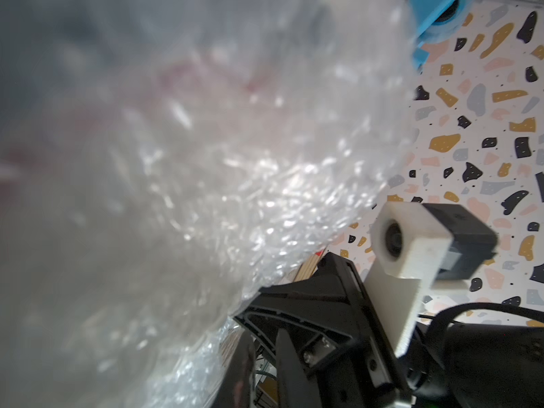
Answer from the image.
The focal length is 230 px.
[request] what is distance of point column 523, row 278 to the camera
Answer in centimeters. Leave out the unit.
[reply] 55.0
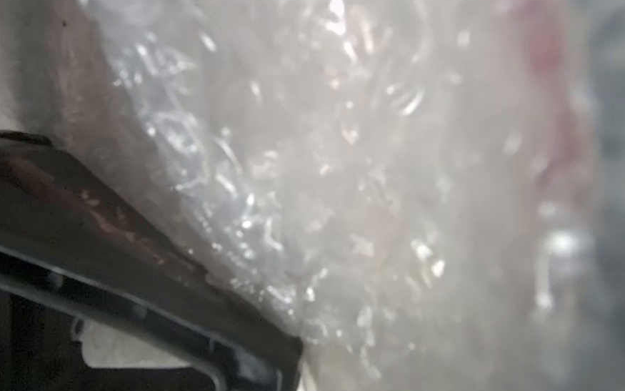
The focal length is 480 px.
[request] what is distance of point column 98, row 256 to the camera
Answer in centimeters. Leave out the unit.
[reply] 8.7
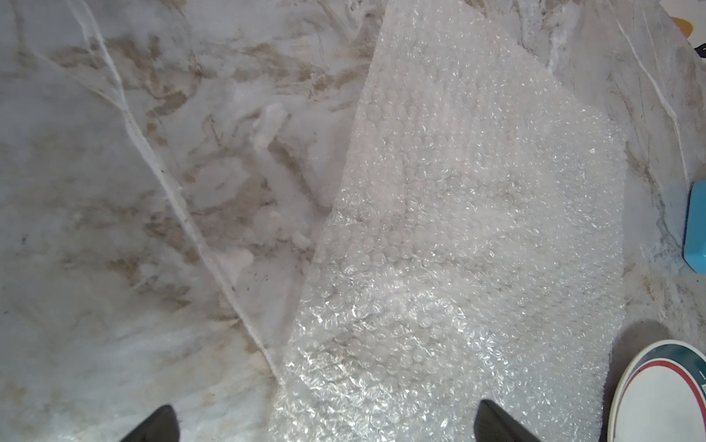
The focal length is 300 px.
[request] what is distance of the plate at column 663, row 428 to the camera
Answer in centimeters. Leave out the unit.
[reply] 32.1
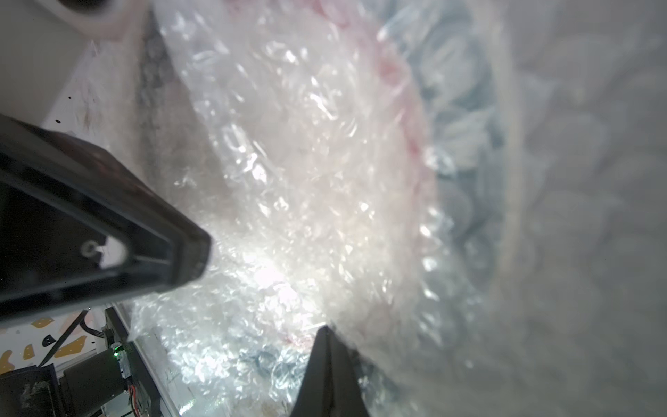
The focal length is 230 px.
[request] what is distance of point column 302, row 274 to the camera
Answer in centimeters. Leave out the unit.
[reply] 10.4
